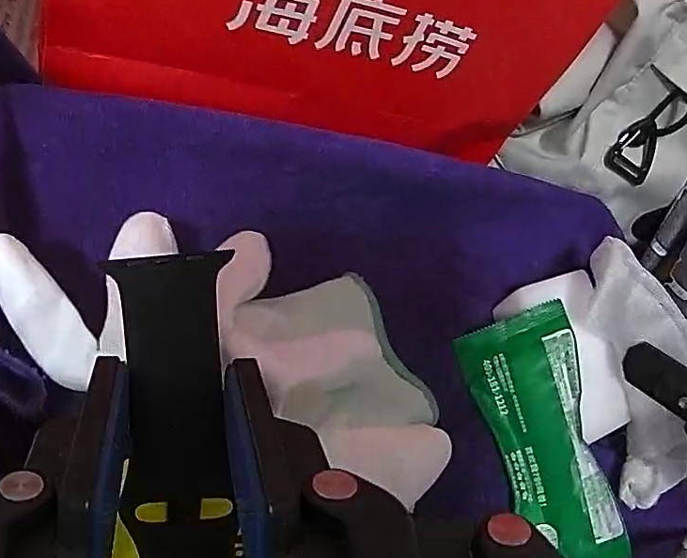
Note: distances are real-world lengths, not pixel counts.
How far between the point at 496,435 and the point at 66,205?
0.206m

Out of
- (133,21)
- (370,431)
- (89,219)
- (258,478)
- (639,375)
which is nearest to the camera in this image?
(258,478)

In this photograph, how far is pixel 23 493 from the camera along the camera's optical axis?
2.65 inches

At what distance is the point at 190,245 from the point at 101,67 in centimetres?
7.8

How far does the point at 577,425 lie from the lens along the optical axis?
234 mm

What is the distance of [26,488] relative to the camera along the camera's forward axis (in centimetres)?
6.8

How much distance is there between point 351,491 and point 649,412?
232 mm

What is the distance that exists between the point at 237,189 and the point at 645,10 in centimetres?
22.9

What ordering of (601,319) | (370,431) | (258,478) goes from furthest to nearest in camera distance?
(601,319), (370,431), (258,478)

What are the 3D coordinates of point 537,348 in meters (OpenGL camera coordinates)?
(0.088, -0.031, -0.249)

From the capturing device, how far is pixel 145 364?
0.118 meters

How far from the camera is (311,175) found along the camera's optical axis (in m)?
0.243

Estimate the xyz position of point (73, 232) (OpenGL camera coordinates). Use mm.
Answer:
(-100, 17, -199)

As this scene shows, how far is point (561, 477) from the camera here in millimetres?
229

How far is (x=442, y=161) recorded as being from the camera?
27.1cm

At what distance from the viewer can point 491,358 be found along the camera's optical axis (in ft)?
0.840

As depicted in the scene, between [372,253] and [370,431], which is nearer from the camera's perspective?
[370,431]

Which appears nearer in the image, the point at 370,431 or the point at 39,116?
the point at 370,431

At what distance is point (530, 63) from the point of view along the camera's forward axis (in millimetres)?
234

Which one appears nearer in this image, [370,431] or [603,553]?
[370,431]

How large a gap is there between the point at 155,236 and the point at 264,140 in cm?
6.8

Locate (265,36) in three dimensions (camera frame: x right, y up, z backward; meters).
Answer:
(-0.025, 0.087, -0.194)

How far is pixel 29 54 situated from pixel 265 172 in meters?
0.108
